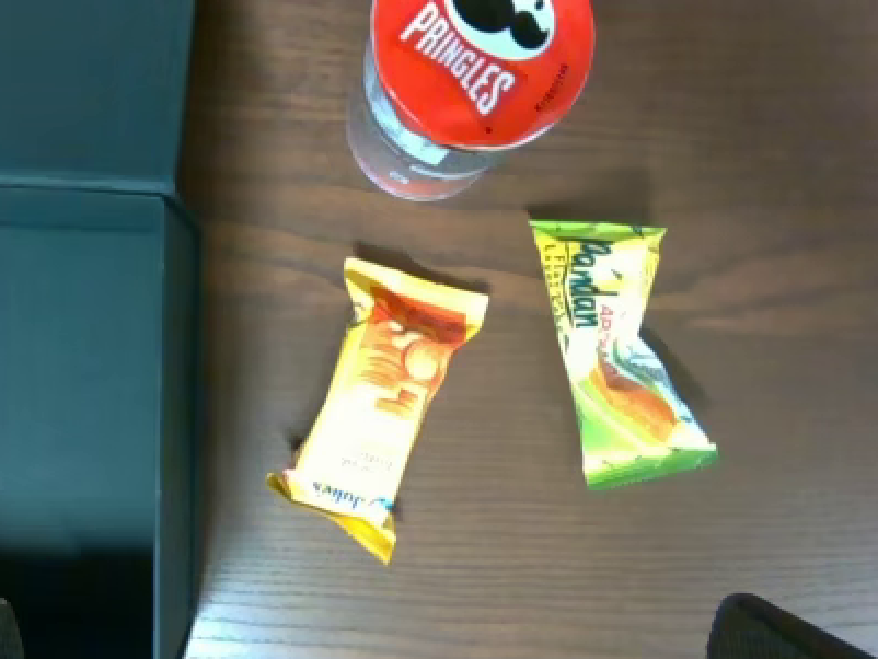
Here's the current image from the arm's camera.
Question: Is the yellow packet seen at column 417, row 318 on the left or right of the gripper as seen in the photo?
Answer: right

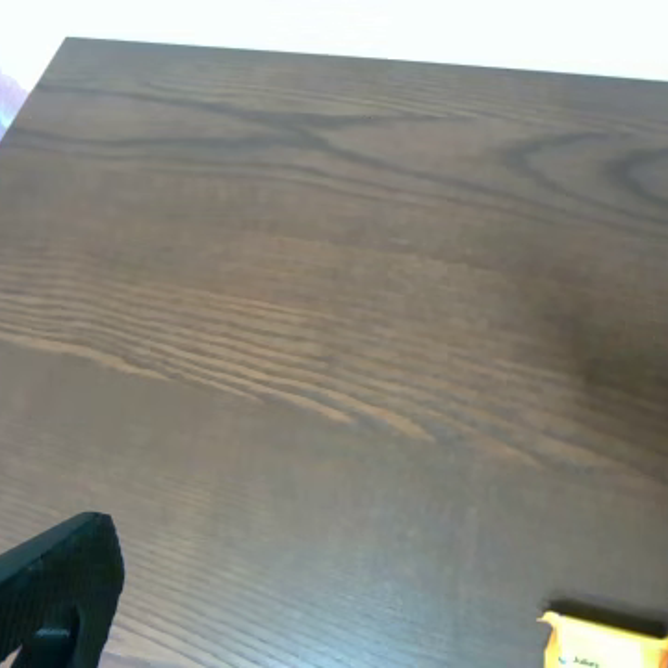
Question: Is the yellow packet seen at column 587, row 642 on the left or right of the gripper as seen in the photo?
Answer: right

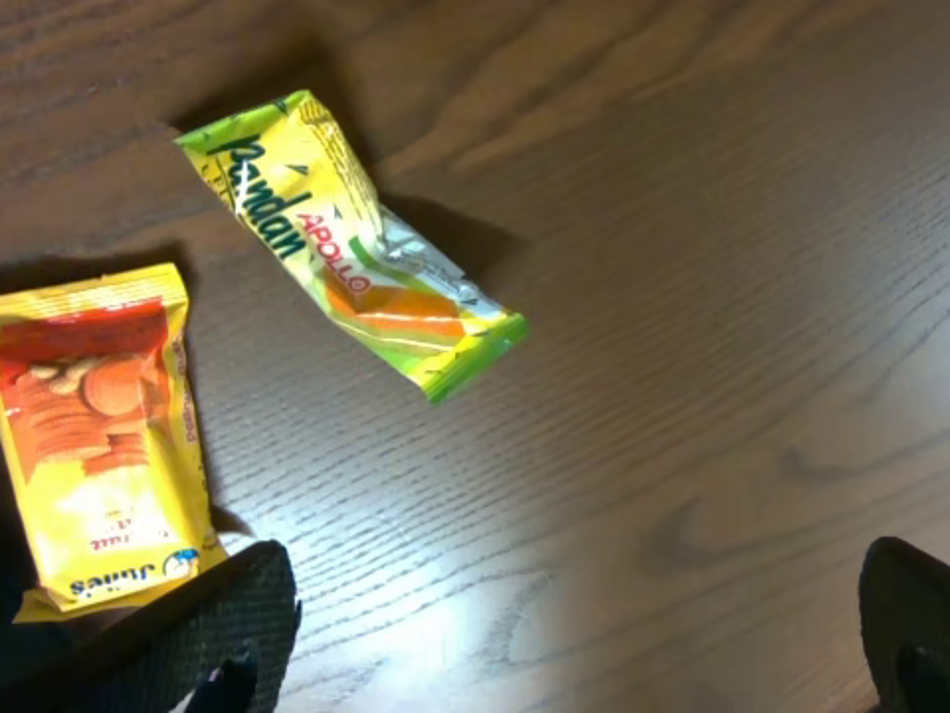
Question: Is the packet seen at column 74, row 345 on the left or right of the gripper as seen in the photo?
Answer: left

